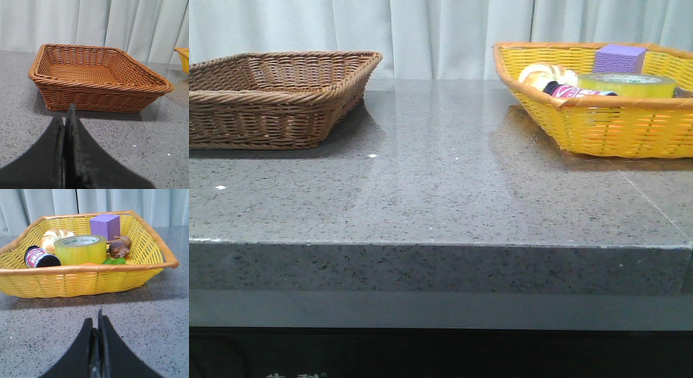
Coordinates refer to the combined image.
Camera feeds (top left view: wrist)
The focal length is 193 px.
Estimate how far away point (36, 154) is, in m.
0.070
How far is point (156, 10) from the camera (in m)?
0.744
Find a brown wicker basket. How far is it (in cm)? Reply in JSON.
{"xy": [99, 96], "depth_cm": 31.3}
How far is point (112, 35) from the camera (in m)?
0.752
